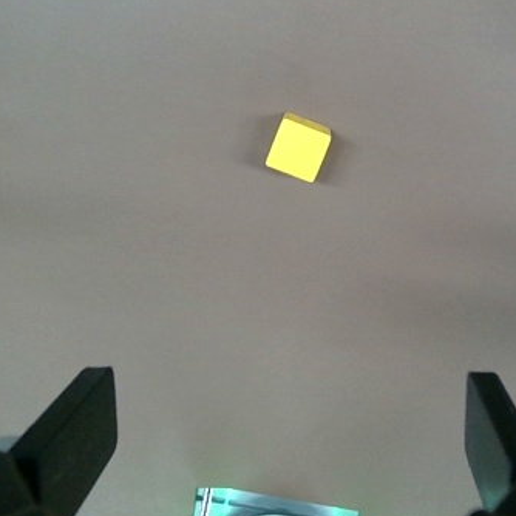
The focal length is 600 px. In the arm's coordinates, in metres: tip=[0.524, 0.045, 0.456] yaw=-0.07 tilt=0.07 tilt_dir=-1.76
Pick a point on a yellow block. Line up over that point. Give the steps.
Yellow block: at (298, 147)
Going straight down, the gripper lands at: (323, 152)
Gap right in the picture ≈ -0.024 m
Gap up in the picture ≈ 0.005 m
Picture right, in the arm's axes = (cos(yaw), sin(yaw)) = (cos(-0.07), sin(-0.07)) = (0.998, -0.070)
Picture up, in the arm's axes = (-sin(yaw), cos(yaw)) = (0.070, 0.998)
Move = gap right × picture right + gap up × picture up = -0.024 × (0.998, -0.070) + 0.005 × (0.070, 0.998) = (-0.024, 0.007) m
Target = tip + move = (0.524, 0.045) + (-0.024, 0.007) = (0.500, 0.052) m
Length of the move = √((-0.024)² + 0.007²) = 0.025 m
Lined up to begin with (within 0.02 m)? 0.025 ≥ 0.02, so no
